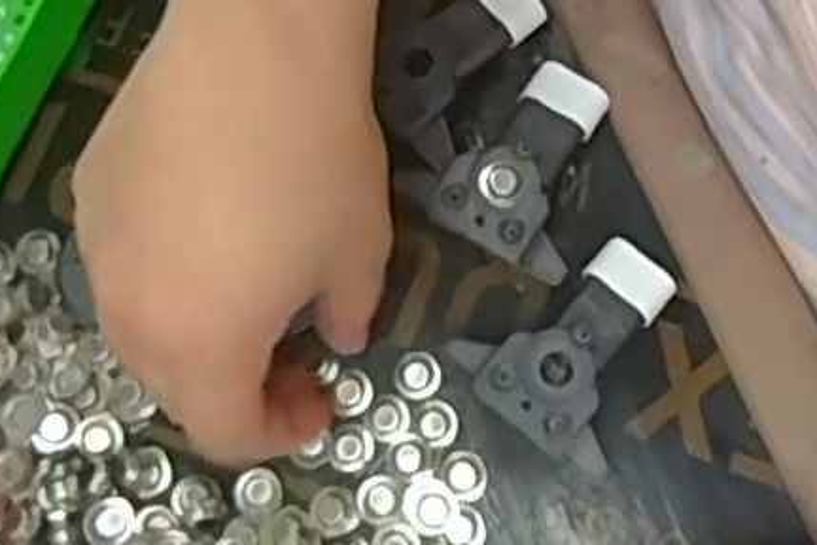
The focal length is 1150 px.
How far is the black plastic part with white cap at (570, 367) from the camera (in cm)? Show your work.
Edge pixels: (484, 406), (674, 278)
Real size ≈ 6.9 cm
Size in pixels = sqrt((674 - 484)^2 + (406 - 278)^2) = 229 px
Distance from the camera = focal length * real size / size in pixels = 1150 * 6.9 / 229 = 34.7 cm
